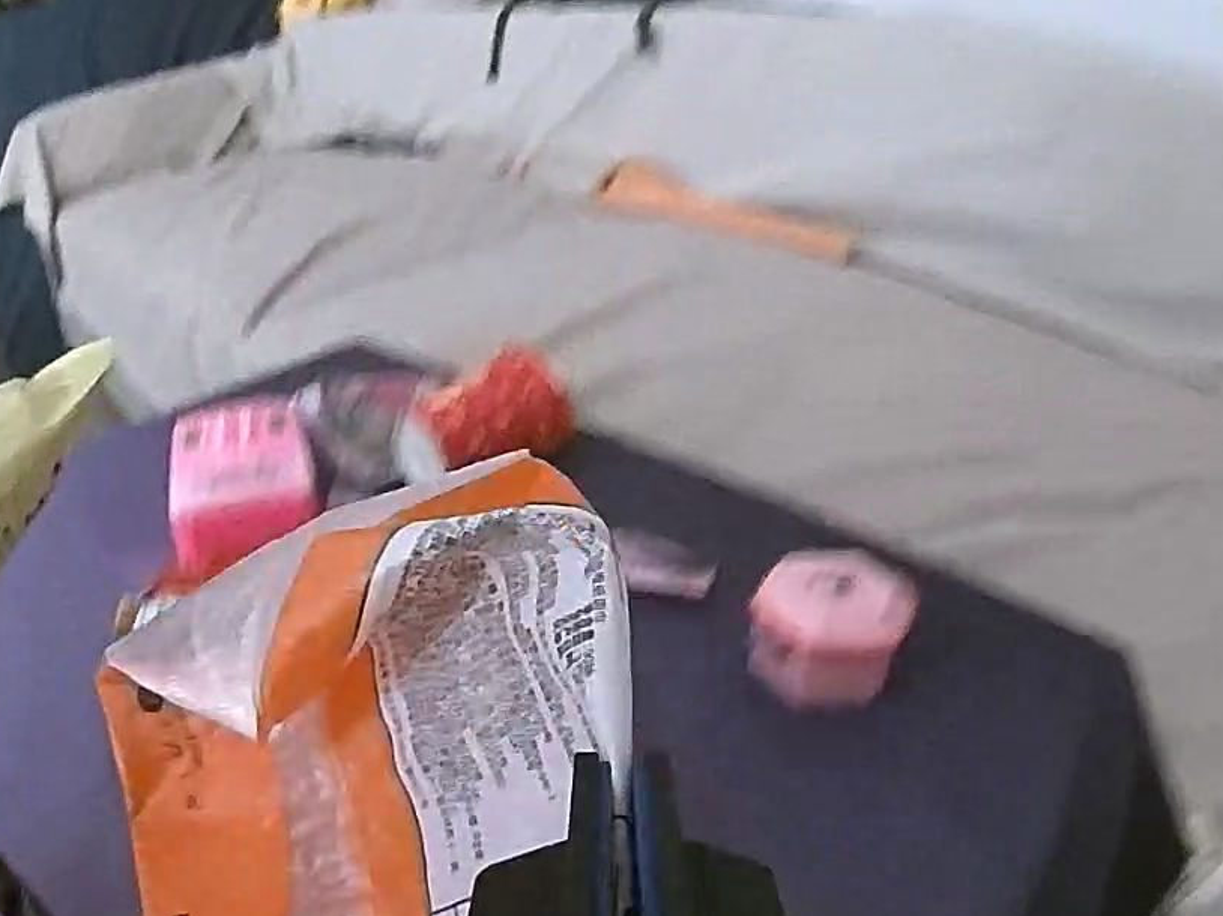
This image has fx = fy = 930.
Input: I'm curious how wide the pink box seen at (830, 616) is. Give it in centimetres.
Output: 6.4cm.
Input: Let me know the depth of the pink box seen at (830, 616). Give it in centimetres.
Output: 36.7cm.
